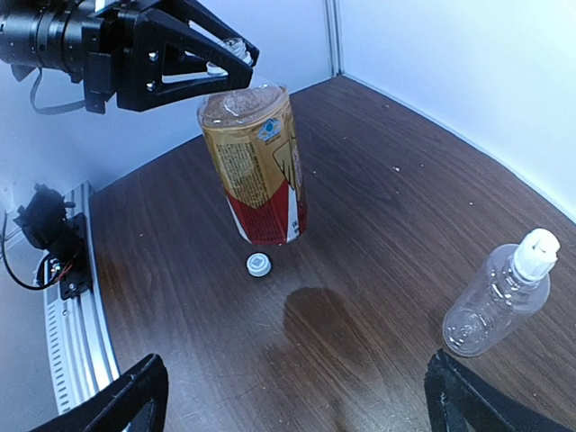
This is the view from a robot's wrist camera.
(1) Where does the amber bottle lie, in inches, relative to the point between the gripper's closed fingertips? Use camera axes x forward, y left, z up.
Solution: (5.0, 0.9, 3.3)
